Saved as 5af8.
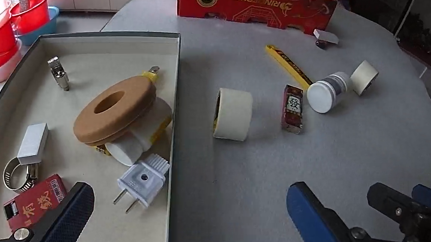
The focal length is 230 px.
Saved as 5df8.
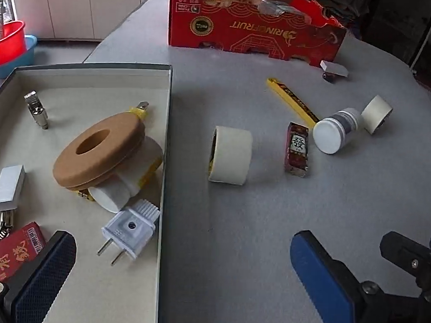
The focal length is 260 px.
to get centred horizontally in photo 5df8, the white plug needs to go right.
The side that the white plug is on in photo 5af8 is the left.
